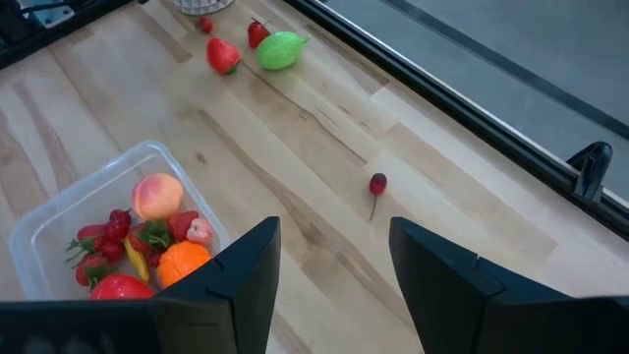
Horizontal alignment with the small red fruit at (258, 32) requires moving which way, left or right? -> left
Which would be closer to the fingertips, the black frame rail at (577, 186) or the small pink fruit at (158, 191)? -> small pink fruit
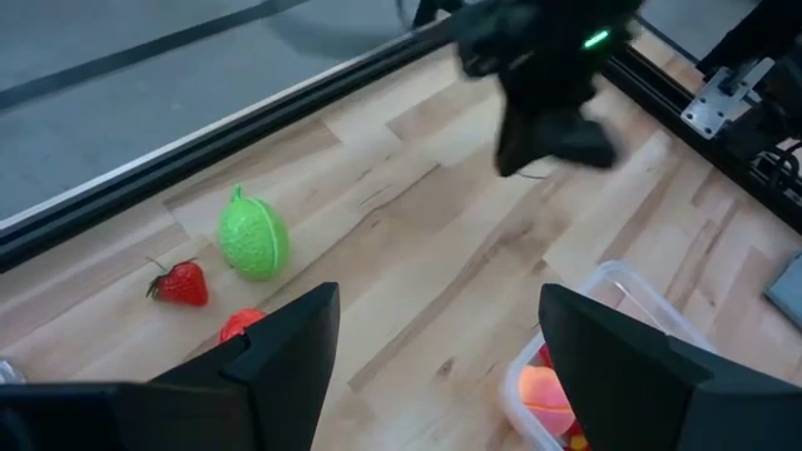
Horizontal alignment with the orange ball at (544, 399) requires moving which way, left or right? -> right
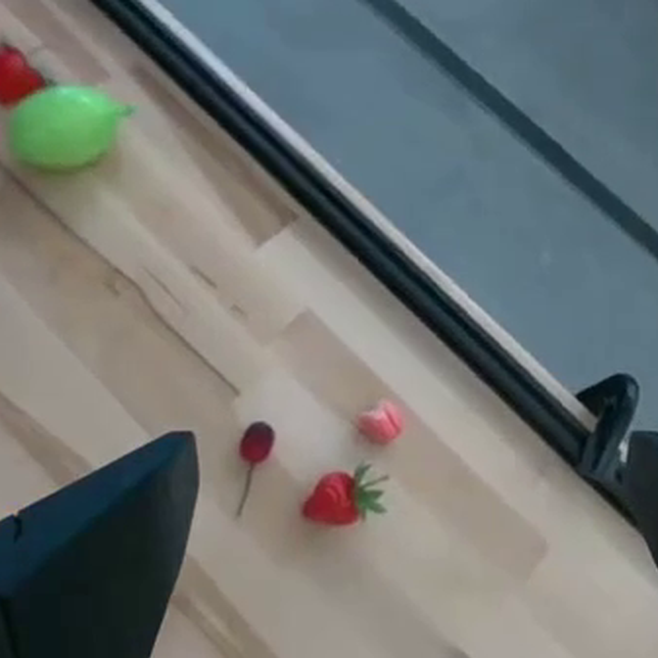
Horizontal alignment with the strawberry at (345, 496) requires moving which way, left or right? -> left
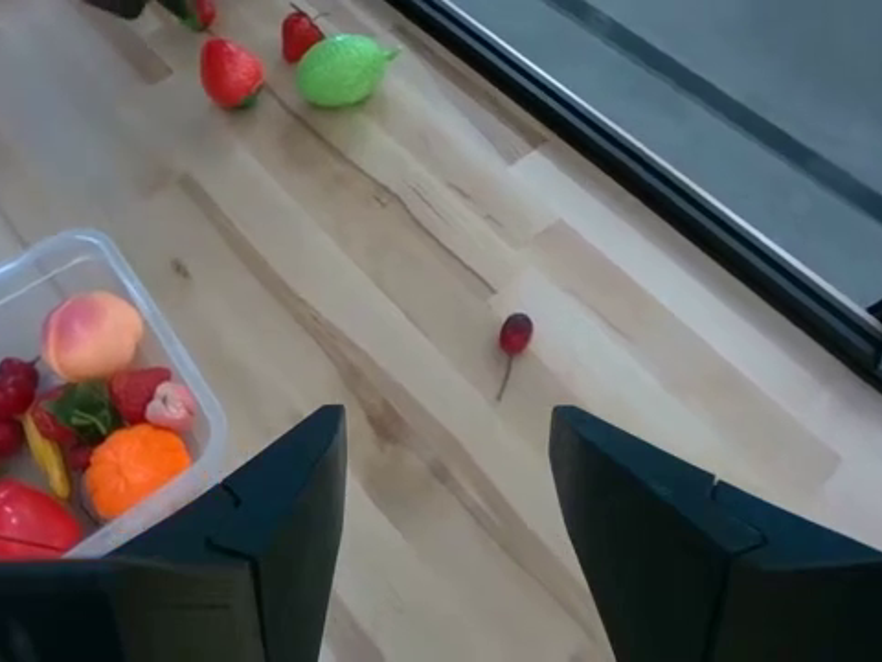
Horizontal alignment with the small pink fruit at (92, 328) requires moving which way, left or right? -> left
